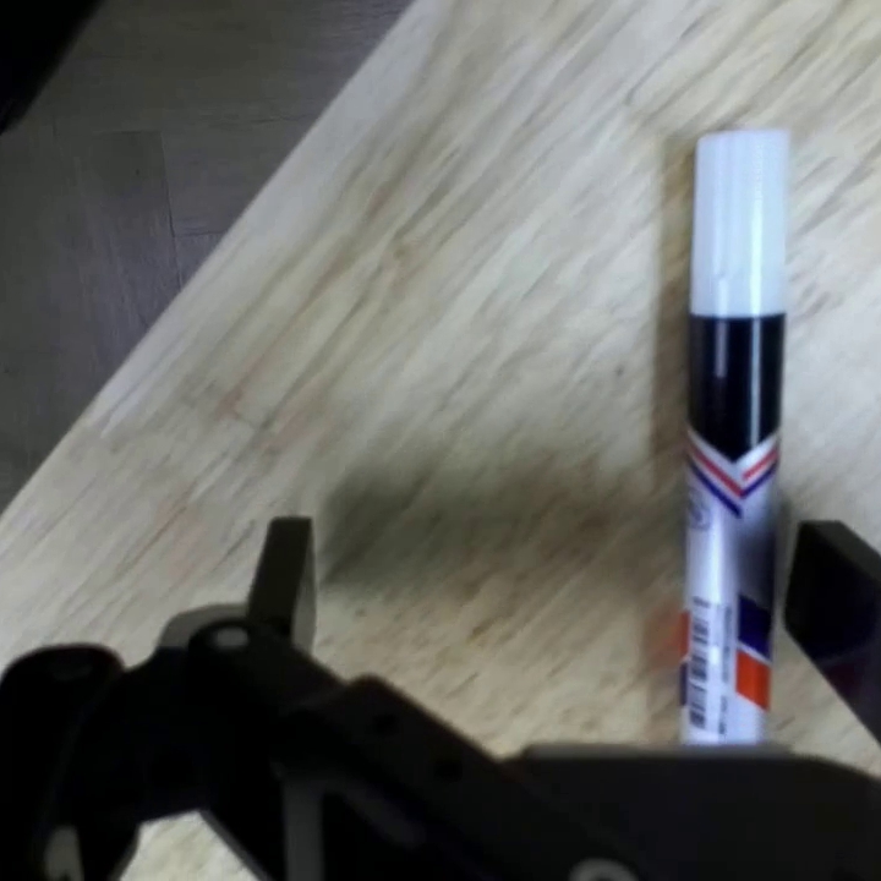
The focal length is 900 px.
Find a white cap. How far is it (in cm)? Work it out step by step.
Location: (740, 157)
Edges: (737, 315), (742, 131)
Span in the image = sqrt((742 - 737)^2 + (315 - 131)^2) = 184 px
Real span: about 2.8 cm
Distance from the camera = focal length * real span / span in the image = 900 * 2.8 / 184 = 13.7 cm
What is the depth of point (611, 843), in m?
0.074
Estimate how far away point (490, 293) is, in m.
0.155
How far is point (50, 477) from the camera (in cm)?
16.3
